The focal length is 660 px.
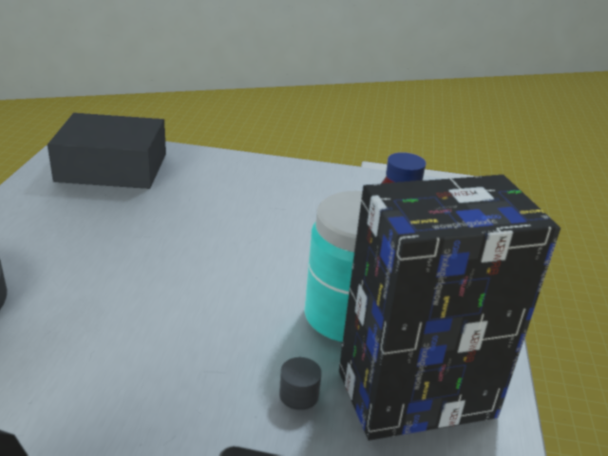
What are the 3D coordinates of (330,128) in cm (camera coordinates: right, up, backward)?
(10.9, 41.6, -276.5)

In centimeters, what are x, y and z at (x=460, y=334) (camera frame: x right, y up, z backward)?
(9.4, -6.5, -40.0)

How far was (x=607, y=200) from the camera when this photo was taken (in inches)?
94.00

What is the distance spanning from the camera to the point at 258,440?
1.405ft

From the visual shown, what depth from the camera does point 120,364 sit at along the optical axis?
47.7 cm

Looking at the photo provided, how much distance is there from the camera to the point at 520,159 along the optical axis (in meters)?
2.63

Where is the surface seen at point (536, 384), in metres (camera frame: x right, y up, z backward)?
(0.555, -0.373, -1.585)

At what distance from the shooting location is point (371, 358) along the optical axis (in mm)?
412

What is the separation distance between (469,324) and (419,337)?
0.03 m

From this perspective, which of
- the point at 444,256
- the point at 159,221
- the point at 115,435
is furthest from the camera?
the point at 159,221

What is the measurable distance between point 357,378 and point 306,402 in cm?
3.9

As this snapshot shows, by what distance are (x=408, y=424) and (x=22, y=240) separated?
383mm

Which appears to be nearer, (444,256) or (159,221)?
(444,256)

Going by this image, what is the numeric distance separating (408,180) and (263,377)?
18.5 centimetres

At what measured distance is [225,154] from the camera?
77.2cm

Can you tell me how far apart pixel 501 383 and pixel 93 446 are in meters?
0.27

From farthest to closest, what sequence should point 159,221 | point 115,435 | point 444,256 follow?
point 159,221 > point 115,435 > point 444,256

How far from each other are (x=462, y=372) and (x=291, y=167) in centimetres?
38.8

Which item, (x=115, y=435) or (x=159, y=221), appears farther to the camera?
(x=159, y=221)

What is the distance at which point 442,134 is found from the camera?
2.79 meters

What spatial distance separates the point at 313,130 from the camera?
2739 millimetres

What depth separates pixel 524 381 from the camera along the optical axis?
19.31 inches
